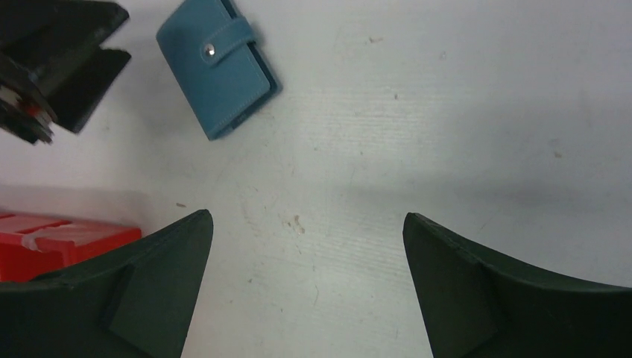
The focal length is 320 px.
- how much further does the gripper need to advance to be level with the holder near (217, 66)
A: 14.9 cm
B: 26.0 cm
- A
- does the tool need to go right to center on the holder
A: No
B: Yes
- A
